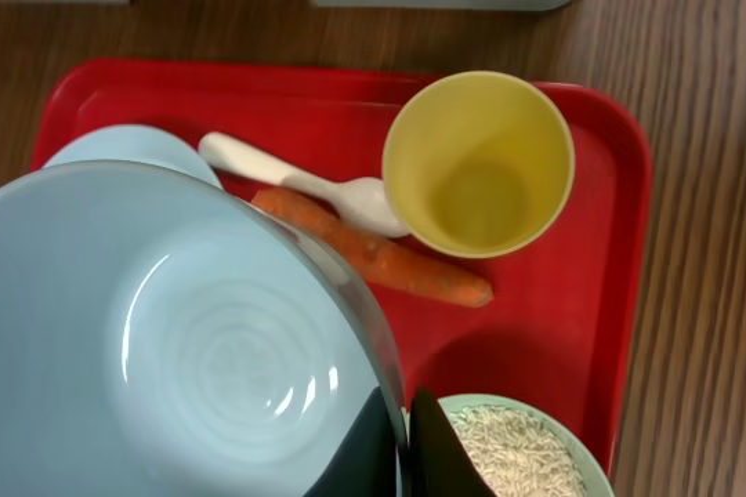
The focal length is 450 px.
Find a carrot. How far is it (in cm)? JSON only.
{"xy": [386, 262], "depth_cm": 24.4}
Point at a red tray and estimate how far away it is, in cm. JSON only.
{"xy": [533, 349], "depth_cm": 24.9}
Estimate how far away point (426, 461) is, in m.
0.063
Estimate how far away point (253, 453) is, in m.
0.135
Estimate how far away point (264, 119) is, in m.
0.298
